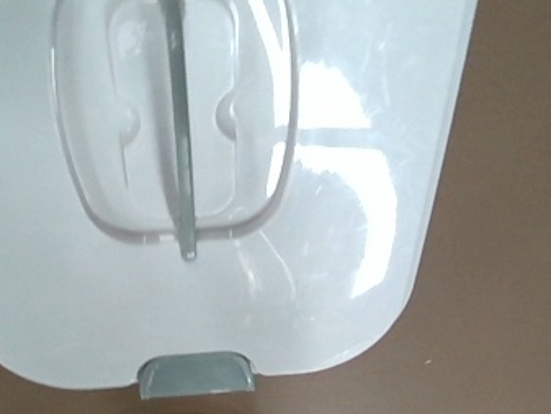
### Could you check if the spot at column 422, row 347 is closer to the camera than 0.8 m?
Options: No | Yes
Yes

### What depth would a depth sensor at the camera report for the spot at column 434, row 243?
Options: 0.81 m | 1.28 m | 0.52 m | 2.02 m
0.52 m

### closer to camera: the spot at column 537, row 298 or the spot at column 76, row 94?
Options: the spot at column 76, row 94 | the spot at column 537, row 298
the spot at column 76, row 94

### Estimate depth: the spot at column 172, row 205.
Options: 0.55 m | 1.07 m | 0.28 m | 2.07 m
0.28 m

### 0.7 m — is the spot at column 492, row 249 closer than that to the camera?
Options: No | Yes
Yes

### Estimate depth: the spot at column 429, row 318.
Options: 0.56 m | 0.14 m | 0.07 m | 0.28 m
0.56 m

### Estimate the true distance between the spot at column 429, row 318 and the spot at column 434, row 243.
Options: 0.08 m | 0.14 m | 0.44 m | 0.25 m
0.08 m

